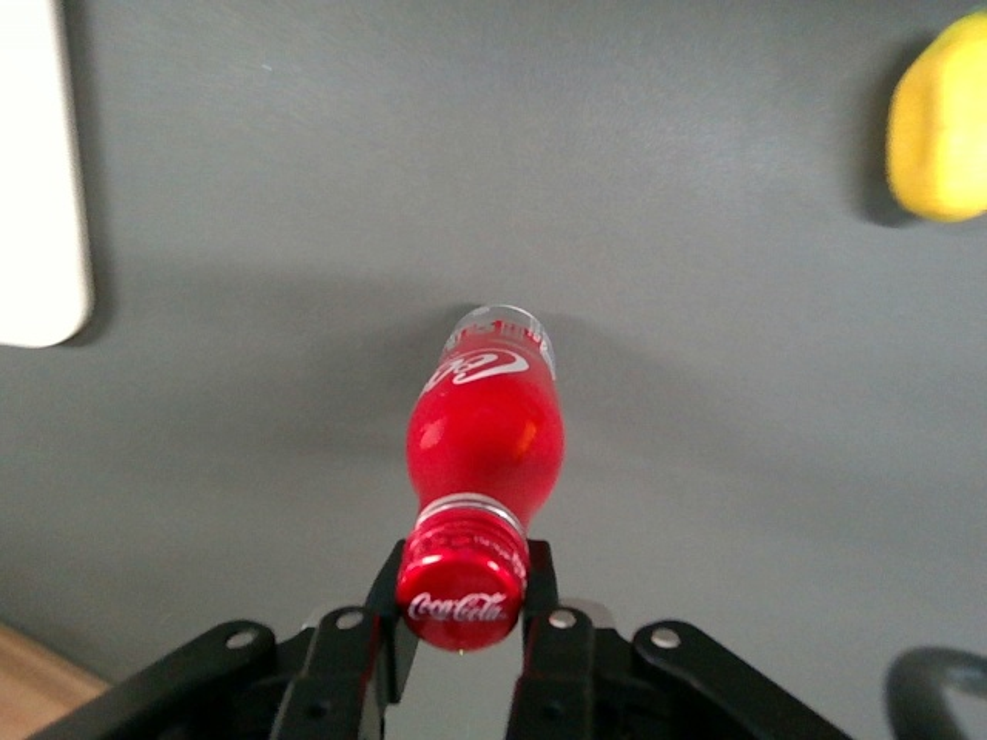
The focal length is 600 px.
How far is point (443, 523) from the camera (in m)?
0.12
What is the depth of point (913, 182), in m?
0.28
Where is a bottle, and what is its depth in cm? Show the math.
Position in the image: (485, 427)
Opposite edges: (409, 473), (554, 482)
Size in pixels = sqrt((554 - 409)^2 + (482 - 473)^2) = 145 px
True size: about 4.2 cm
Distance = focal length * true size / size in pixels = 600 * 4.2 / 145 = 17.4 cm
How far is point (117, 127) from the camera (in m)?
0.31
